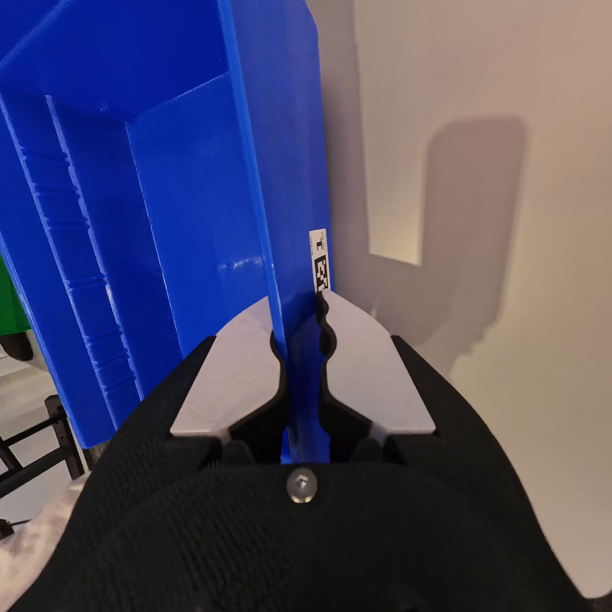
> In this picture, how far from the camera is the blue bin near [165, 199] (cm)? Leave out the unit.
21.4
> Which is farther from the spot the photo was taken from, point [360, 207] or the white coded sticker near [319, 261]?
point [360, 207]
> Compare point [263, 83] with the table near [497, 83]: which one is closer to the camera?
point [263, 83]
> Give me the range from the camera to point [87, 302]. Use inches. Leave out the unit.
7.9
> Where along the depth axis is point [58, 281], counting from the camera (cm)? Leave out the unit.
18.6
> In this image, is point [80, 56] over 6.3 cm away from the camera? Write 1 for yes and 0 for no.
1
